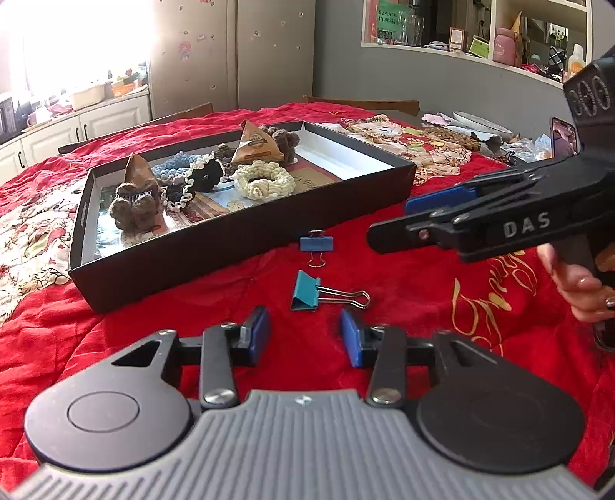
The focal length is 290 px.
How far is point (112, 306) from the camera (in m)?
0.161
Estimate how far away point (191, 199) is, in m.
0.250
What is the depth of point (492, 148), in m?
0.651
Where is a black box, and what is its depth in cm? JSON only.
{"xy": [110, 282], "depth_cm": 15.2}
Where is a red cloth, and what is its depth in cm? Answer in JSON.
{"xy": [504, 302], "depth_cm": 17.2}
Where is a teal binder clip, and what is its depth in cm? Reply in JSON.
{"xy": [308, 292], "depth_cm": 18.1}
